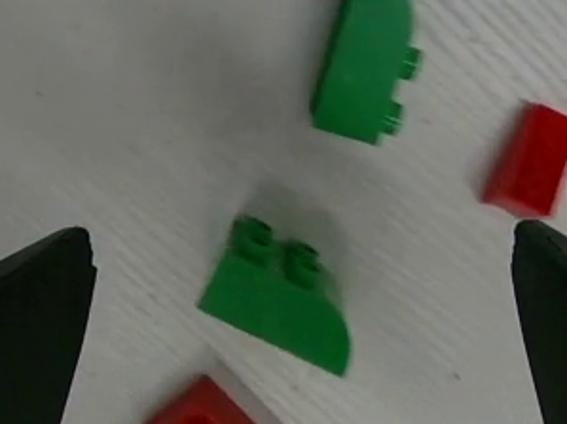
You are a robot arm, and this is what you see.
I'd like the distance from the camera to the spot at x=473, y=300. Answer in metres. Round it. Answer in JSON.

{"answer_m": 0.25}

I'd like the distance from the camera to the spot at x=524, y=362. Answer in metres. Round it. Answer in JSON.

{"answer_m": 0.25}

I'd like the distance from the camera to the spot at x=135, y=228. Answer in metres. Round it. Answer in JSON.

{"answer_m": 0.24}

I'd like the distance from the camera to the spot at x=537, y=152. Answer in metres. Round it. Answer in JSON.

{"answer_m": 0.22}

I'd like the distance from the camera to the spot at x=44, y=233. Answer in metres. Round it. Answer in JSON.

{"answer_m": 0.24}

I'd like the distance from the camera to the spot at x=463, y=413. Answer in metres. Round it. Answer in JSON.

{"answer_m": 0.26}

